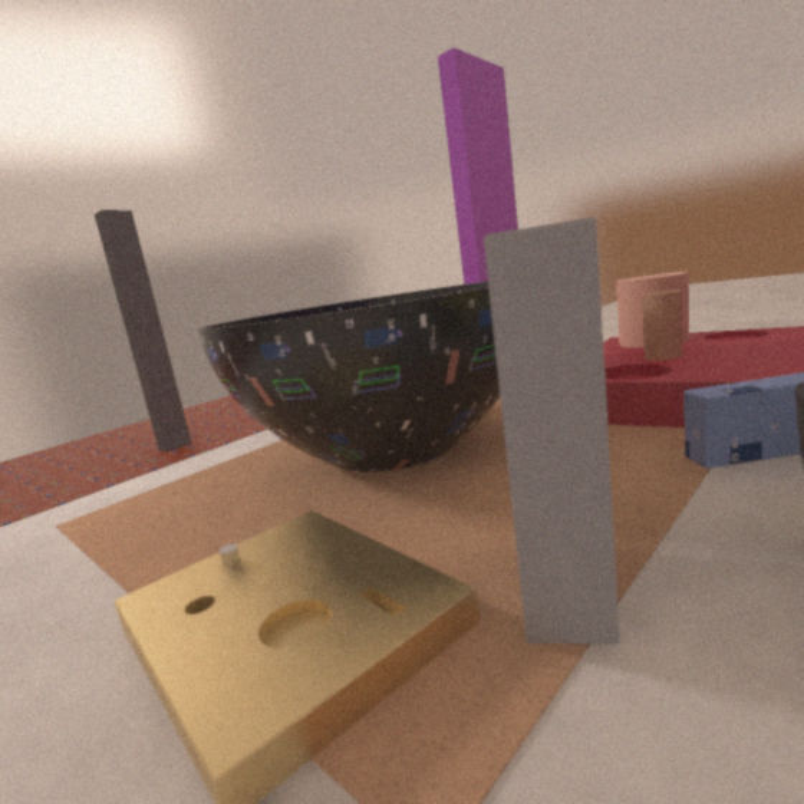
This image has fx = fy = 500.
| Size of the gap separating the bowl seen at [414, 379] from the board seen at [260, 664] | 0.043 m |
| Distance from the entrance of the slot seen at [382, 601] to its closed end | 0.005 m |
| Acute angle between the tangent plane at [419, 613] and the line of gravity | 90° |
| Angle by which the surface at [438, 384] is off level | 65° |
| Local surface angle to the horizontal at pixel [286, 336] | 86° |
